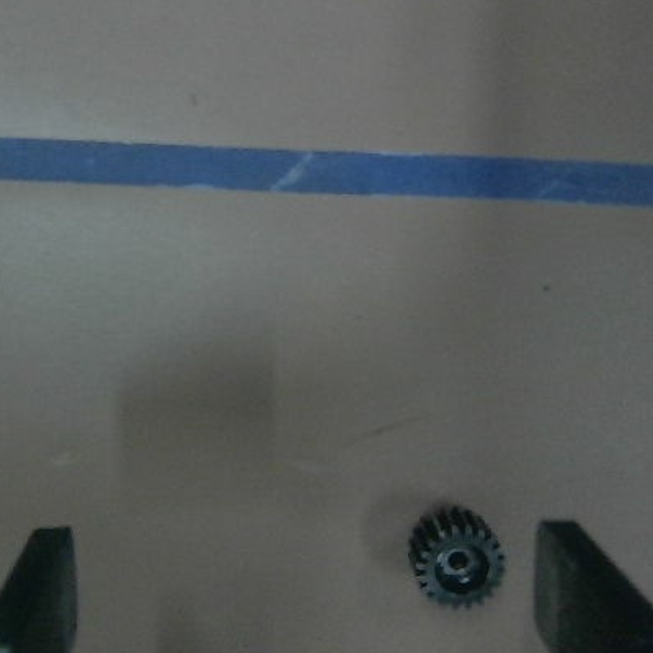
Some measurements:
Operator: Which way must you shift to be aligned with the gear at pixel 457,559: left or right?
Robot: right
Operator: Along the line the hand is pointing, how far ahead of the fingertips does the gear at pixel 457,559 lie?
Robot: 0.027 m
